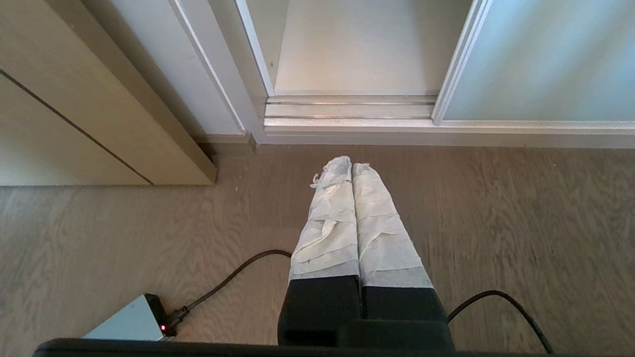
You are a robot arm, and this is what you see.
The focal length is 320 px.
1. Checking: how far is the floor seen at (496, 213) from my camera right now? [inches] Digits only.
29.0
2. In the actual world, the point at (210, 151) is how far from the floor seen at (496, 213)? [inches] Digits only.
28.0
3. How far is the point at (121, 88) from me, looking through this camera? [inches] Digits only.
18.3
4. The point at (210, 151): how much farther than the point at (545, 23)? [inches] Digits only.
13.0
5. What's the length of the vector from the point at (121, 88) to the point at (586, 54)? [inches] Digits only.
30.0
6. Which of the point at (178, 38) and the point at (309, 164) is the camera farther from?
point at (309, 164)
